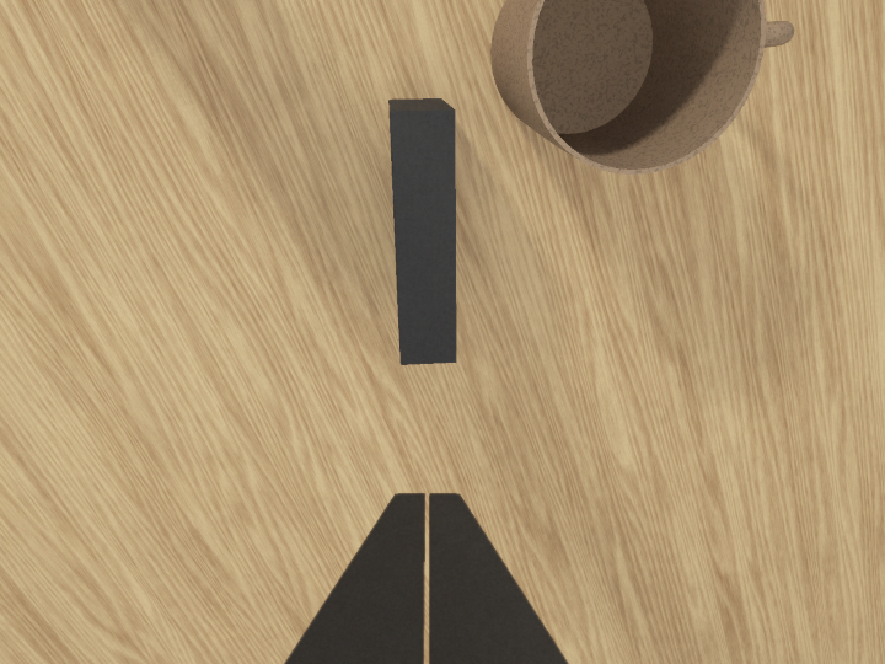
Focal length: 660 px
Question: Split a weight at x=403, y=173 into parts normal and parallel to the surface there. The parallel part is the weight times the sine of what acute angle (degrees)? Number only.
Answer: 0

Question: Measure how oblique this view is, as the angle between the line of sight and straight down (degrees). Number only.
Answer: 24

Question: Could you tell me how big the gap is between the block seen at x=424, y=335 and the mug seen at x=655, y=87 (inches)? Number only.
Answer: 1.2

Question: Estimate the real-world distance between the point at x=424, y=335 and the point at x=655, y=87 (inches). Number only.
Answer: 7.3

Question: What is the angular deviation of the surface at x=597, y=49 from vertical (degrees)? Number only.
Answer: 90

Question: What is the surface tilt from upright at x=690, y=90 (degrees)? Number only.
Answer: 1

